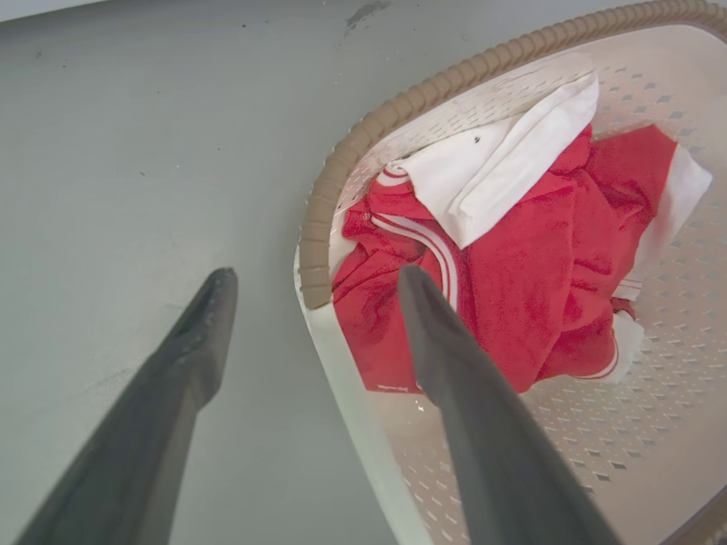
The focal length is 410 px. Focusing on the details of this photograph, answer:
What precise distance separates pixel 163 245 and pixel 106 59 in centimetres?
13.8

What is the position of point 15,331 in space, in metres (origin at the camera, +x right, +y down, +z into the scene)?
(-0.234, 0.040, 0.255)

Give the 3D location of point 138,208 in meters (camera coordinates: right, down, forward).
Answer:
(-0.158, -0.045, 0.274)

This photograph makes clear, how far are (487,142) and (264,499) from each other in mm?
298

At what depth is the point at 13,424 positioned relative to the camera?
10.05 inches

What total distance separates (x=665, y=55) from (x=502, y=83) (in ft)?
0.372

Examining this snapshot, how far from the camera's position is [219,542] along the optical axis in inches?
11.62

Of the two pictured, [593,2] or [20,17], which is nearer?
[20,17]

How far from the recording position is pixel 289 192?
0.300 meters

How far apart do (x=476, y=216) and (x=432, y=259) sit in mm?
41

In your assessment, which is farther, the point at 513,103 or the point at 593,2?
the point at 593,2

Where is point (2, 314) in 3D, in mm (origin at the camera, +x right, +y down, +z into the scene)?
(-242, 29, 253)

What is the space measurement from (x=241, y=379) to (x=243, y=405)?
0.019m

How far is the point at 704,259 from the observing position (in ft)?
1.026

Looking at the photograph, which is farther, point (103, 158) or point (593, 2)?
point (593, 2)

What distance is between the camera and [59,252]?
261mm

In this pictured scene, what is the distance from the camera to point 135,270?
0.900 feet

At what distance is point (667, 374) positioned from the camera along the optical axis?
12.46 inches

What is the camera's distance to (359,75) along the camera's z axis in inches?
12.33

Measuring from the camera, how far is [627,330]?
333 mm
